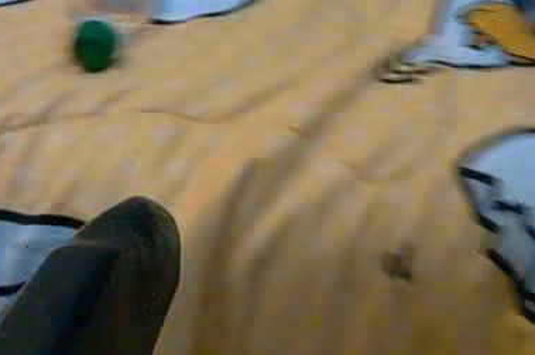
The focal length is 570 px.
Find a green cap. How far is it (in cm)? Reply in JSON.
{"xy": [93, 35], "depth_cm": 33.6}
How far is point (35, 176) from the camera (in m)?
0.289
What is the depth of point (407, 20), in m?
0.421
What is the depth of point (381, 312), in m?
0.299
